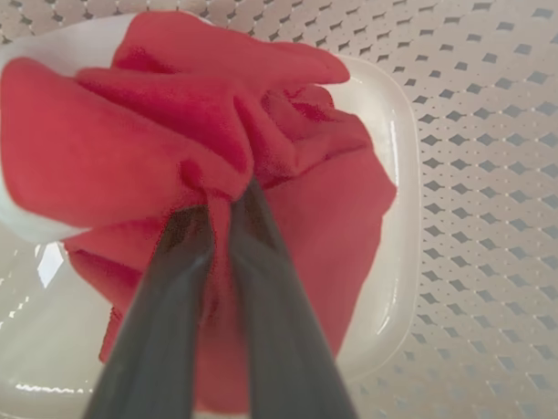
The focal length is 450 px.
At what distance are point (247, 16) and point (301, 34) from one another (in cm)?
3.3

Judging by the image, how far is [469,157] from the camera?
244mm

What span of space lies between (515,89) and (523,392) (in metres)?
0.136

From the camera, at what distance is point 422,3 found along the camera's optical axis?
18.6 cm

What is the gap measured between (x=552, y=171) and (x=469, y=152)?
4.3 centimetres

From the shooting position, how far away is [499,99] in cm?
21.7

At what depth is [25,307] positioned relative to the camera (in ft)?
0.868

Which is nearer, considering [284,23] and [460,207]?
[284,23]

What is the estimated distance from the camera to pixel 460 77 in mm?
224

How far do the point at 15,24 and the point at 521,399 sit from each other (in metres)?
0.277

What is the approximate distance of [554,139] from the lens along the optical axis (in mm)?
204

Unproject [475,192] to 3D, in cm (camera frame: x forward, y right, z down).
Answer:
(24.6, 10.1, -1.0)

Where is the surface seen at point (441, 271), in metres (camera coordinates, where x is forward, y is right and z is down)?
(0.270, 0.090, 0.034)

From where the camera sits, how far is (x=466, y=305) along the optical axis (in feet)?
0.838

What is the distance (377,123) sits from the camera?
27.9cm

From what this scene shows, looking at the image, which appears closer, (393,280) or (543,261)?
(543,261)

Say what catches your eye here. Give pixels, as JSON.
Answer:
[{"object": "clothes", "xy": [160, 122]}]
